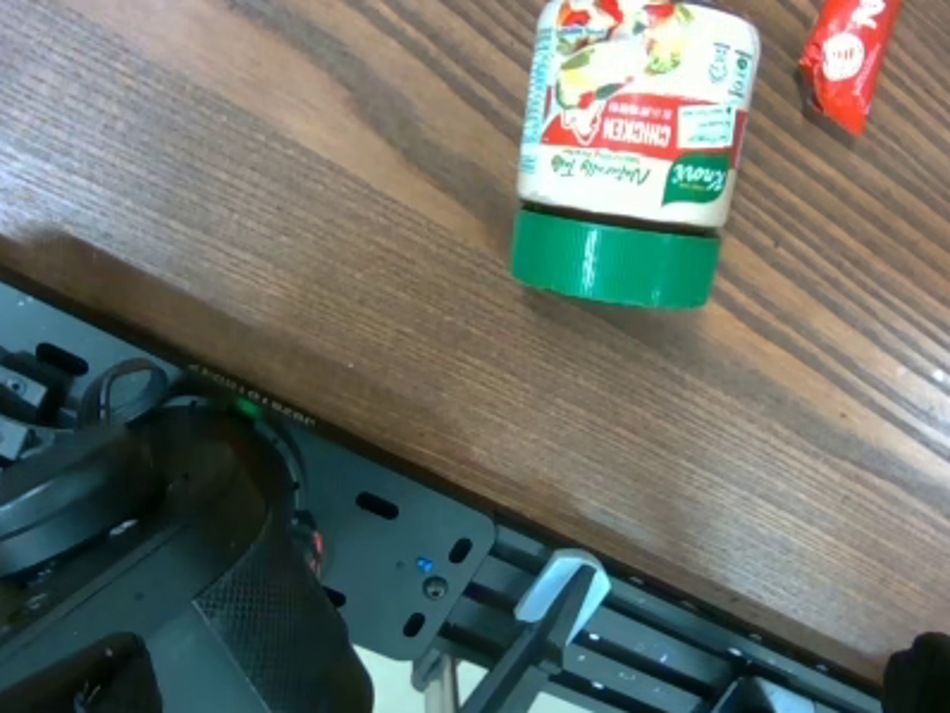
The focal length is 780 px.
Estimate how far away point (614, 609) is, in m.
0.313
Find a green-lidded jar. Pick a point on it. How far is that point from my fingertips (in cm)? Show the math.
Where the fingertips would meet: pixel (525, 677), depth ≈ 9.5 cm
Green-lidded jar: pixel (645, 56), depth ≈ 20.6 cm
Ahead = object depth - fingertip depth = 20.6 - 9.5 = 11.1 cm
Right of the fingertips ≈ 3.1 cm
Down from the fingertips ≈ -12.7 cm
Total distance = √(ahead² + right² + down²) = √(11.1² + 3.1² + (-12.7)²) = 17.1 cm
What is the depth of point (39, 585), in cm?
14.6
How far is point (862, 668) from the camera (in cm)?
36.9
